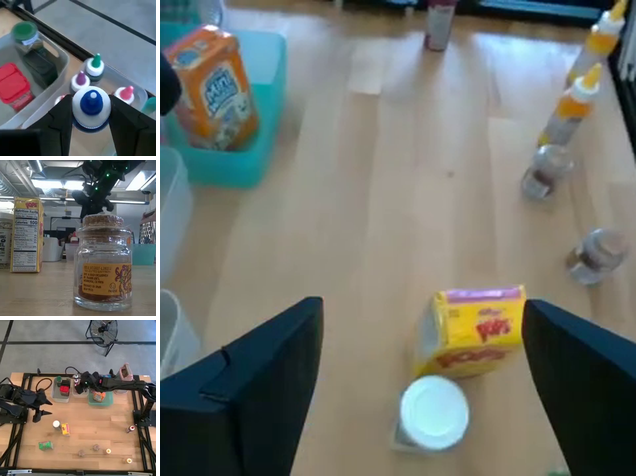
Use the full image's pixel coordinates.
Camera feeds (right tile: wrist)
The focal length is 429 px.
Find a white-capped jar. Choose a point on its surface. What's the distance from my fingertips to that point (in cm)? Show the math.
Where the fingertips would meet: at (422, 317), depth ≈ 11.0 cm
White-capped jar: at (434, 410), depth ≈ 27.6 cm
Ahead = object depth − fingertip depth = 27.6 − 11.0 = 16.6 cm
Right of the fingertips ≈ 2.4 cm
Down from the fingertips ≈ 9.0 cm
Distance = √(ahead² + right² + down²) = √(16.6² + 2.4² + 9.0²) = 19.0 cm
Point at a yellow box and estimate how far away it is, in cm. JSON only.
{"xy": [476, 328], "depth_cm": 28.6}
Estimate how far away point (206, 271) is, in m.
0.424
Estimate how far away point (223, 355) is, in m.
0.073
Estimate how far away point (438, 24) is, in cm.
58.0
